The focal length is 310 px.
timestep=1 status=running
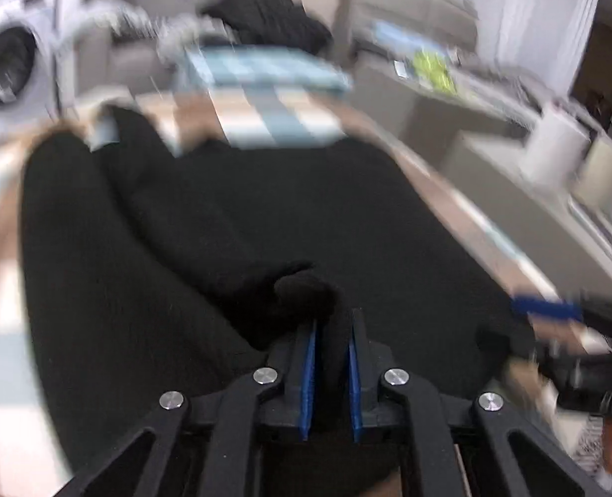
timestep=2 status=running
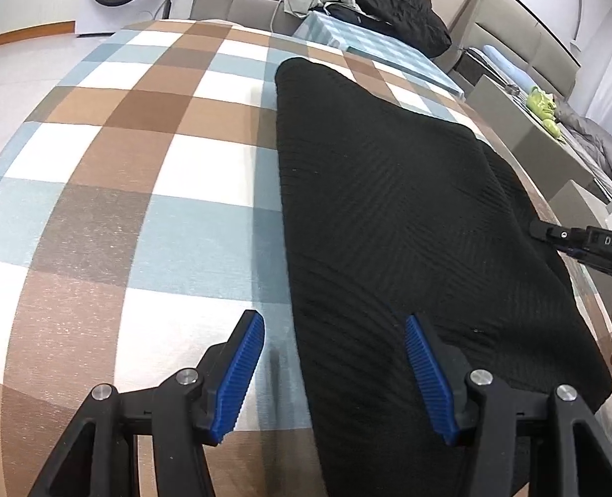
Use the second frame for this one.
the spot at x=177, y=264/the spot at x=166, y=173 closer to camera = The spot at x=177, y=264
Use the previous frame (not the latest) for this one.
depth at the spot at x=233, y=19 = 1.335 m
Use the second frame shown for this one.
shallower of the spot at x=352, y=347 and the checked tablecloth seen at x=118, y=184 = The spot at x=352, y=347
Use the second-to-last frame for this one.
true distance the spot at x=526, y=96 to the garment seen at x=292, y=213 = 2.921 m
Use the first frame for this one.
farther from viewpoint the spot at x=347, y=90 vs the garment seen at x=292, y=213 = The spot at x=347, y=90
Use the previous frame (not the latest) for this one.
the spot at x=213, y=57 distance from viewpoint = 1.119 m
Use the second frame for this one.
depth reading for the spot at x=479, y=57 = 2.078 m
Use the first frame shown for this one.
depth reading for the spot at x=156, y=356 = 0.152 m
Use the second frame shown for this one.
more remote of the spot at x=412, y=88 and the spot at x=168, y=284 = The spot at x=412, y=88
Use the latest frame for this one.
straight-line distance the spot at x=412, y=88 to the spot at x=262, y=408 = 0.583 m
